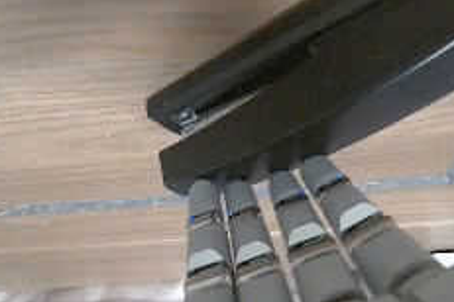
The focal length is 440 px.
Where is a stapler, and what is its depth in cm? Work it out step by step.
Pixel: (331, 51)
Endpoints: (299, 5), (375, 131)
Size in the image = √((375 − 299)² + (131 − 5)²) = 147 px
Real size ≈ 5.2 cm
Distance from the camera = focal length × real size / size in the image = 440 × 5.2 / 147 = 15.6 cm
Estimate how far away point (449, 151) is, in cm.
28.6
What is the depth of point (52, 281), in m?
0.55
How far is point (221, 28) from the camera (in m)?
0.18
